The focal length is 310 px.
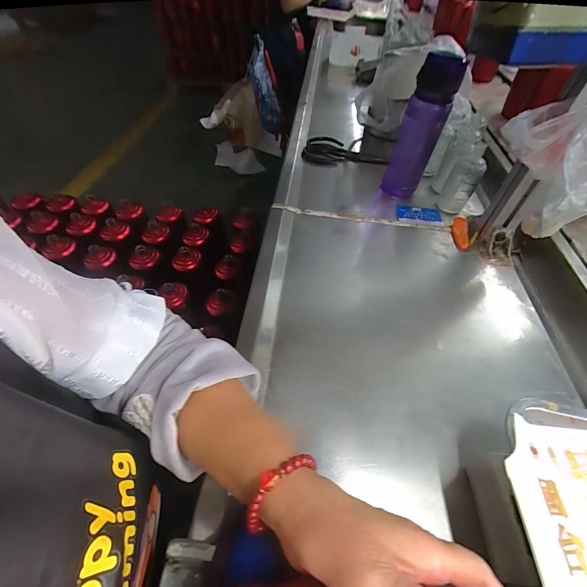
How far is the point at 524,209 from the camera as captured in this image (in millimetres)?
485

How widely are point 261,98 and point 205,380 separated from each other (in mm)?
1389

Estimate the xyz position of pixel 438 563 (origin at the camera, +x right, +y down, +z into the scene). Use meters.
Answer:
(0.081, 0.150, 0.169)

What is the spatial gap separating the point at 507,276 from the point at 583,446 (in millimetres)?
286

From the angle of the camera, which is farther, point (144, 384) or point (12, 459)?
point (144, 384)

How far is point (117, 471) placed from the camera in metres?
0.214

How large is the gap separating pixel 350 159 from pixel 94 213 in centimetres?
78.0

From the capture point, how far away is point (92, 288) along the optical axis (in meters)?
0.247

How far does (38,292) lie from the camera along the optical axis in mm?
188

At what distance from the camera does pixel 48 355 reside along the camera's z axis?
7.83 inches

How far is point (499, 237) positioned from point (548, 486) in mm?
396

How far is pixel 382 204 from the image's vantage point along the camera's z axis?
621mm

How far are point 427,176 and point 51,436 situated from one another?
744mm

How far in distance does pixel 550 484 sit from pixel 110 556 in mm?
330

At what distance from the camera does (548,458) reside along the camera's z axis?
0.272 metres

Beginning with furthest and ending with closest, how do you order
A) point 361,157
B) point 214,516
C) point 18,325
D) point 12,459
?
point 361,157 > point 214,516 > point 18,325 > point 12,459

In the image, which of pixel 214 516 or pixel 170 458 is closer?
pixel 170 458

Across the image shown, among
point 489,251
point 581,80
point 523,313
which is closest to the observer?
point 581,80

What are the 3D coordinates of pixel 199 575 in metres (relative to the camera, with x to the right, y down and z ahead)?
(-0.071, 0.214, 0.232)

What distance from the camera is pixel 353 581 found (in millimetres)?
150

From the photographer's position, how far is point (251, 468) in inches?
8.00

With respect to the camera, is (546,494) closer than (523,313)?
Yes

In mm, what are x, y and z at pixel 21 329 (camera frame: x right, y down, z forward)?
(-164, 22, 184)
